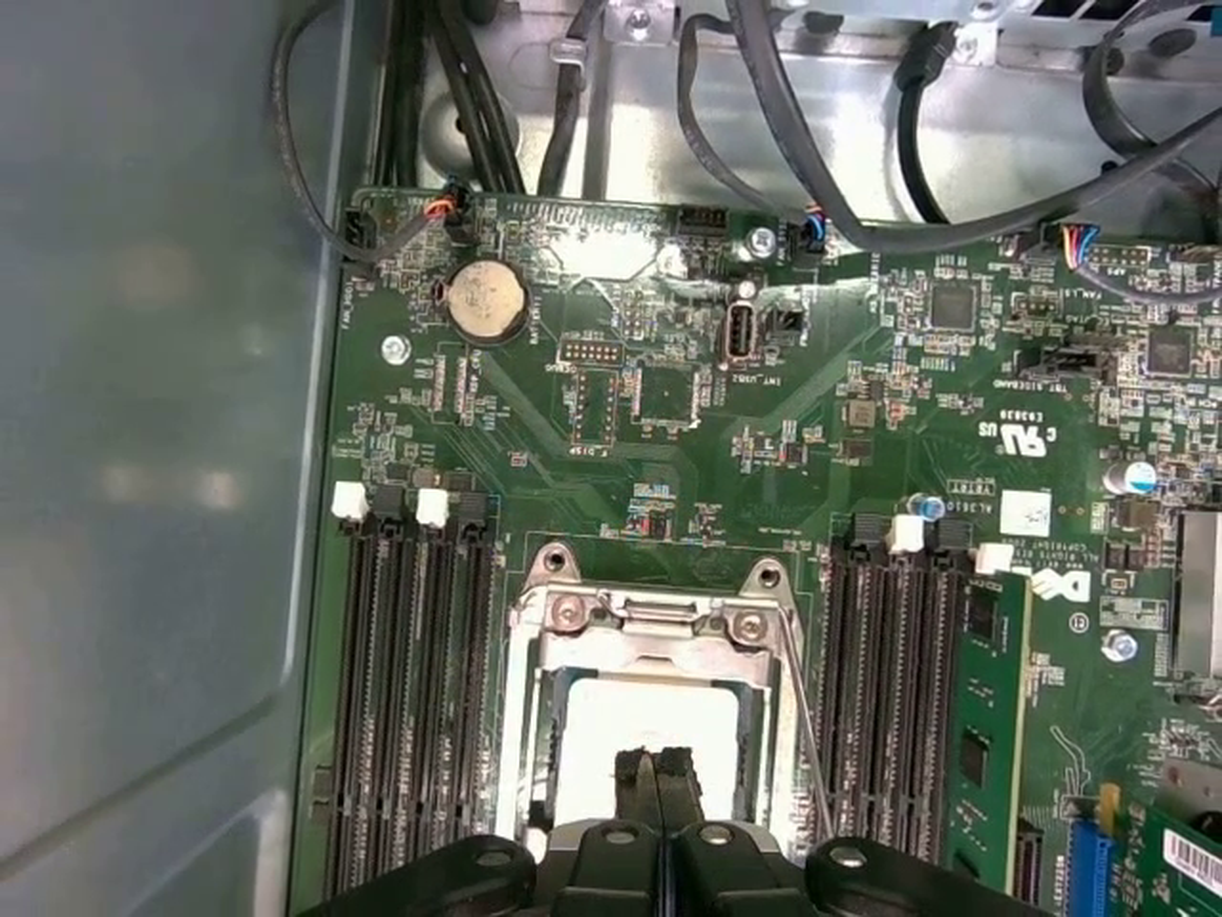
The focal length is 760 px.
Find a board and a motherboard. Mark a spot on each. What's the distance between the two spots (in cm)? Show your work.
Board: pixel (608, 434), depth ≈ 19.9 cm
Motherboard: pixel (739, 488), depth ≈ 19.8 cm
Gap in the image plane ≈ 3.7 cm
Depth gap = 19.9 - 19.8 = 0.1 cm
Distance = √(gap in the image plane² + depth gap²) = √(3.7² + 0.1²) = 3.7 cm
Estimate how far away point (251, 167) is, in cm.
15.7
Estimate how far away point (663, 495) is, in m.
0.198
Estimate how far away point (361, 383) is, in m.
0.200
